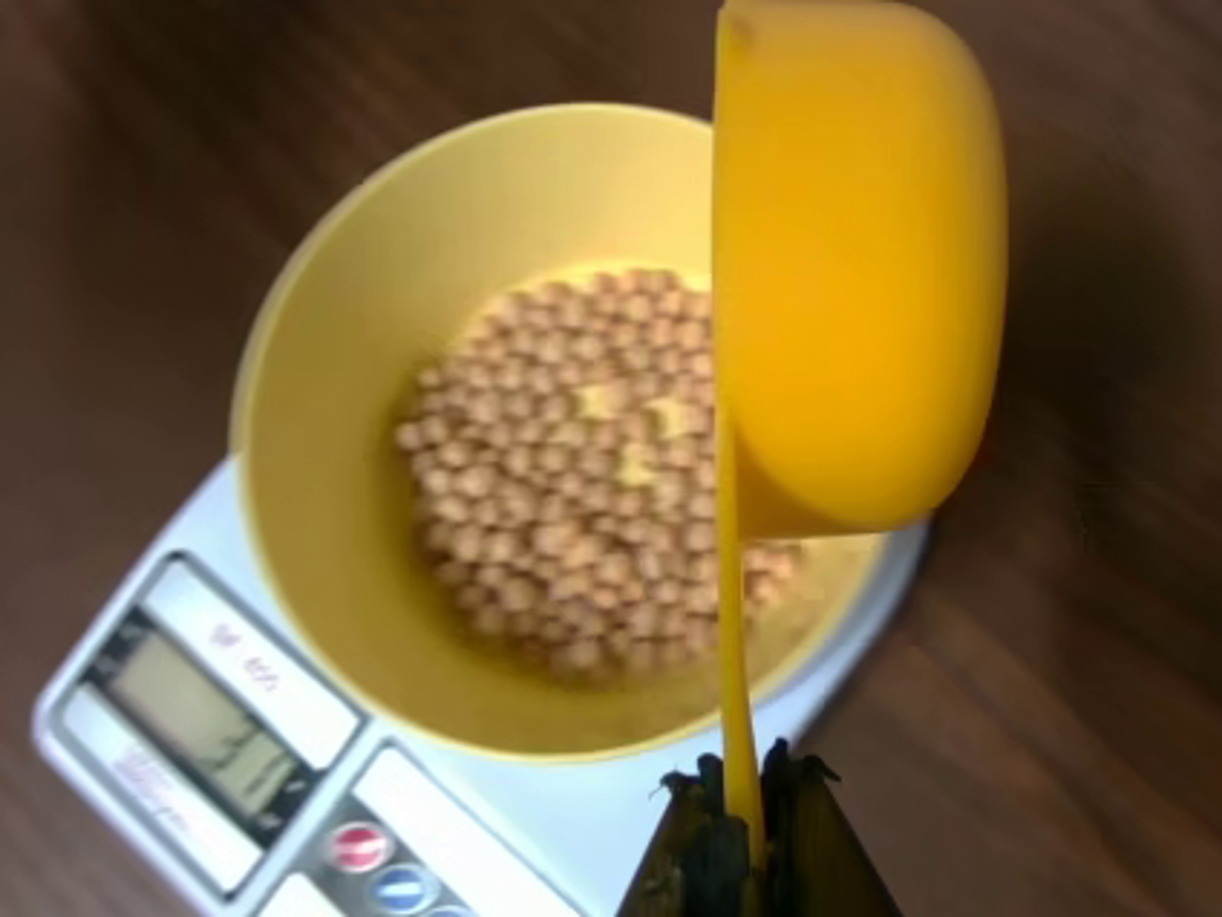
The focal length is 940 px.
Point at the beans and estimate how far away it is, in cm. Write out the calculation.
Position in the image: (574, 506)
Opposite edges: (549, 277), (558, 672)
Apparent size = √((558 − 549)² + (672 − 277)²) = 395 px
True size ≈ 8.5 cm
Distance = focal length × true size ÷ apparent size = 940 × 8.5 ÷ 395 = 20.2 cm
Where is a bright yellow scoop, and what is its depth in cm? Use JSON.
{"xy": [854, 260], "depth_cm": 9.5}
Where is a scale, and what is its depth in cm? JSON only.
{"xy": [430, 837], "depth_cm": 21.2}
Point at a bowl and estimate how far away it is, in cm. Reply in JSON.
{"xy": [344, 318], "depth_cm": 18.2}
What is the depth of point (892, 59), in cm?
10.0
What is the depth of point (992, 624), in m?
0.233
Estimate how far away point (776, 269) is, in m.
0.095
